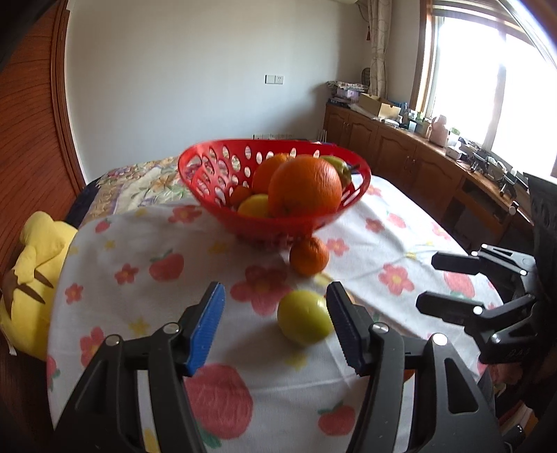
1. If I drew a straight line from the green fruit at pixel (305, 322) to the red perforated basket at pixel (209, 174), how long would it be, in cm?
24.3 centimeters
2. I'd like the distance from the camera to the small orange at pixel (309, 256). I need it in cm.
22.8 centimeters
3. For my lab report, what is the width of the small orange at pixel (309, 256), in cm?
4.4 centimeters
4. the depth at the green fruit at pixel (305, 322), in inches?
6.4 inches
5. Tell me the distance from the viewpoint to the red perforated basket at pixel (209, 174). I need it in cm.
30.0 centimeters
